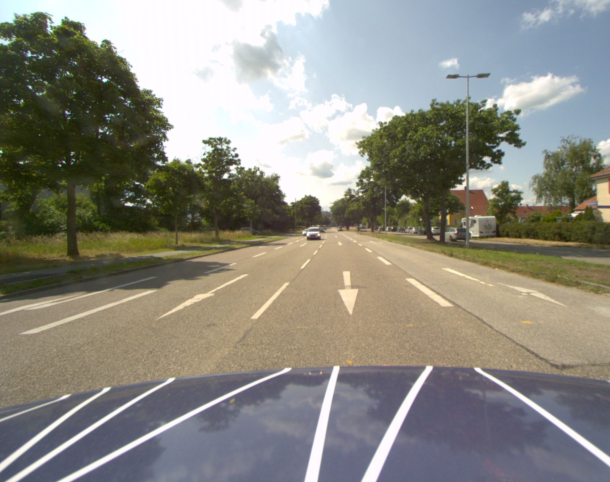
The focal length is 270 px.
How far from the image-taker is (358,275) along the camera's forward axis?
9.42 meters

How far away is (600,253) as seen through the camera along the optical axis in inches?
564

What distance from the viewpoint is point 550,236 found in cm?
2203

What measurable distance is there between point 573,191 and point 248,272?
44.7m

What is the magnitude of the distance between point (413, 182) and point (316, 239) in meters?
19.3

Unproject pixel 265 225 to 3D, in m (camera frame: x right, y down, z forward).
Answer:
(-9.48, -4.02, 71.55)

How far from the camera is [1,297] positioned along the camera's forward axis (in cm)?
814

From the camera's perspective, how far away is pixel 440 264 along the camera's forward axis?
11.1 metres

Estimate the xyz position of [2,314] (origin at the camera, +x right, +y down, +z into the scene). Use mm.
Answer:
(-6657, 1604, 7084)

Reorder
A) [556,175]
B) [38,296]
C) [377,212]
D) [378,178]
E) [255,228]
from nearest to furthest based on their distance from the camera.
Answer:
[38,296], [378,178], [556,175], [377,212], [255,228]

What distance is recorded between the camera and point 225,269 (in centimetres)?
1282

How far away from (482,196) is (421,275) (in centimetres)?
7202

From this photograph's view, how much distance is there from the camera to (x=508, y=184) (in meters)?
30.2

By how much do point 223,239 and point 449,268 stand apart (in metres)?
32.5

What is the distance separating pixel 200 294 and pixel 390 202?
51.3m

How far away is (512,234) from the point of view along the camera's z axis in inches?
1092

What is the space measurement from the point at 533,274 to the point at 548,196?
40.6 metres

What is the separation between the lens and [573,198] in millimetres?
32405

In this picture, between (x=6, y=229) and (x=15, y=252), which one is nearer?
(x=15, y=252)

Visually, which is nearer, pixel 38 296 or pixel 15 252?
pixel 38 296

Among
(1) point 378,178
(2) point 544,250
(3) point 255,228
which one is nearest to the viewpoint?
(2) point 544,250

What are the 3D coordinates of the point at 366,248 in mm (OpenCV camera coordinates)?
(4867, 540, 20605)
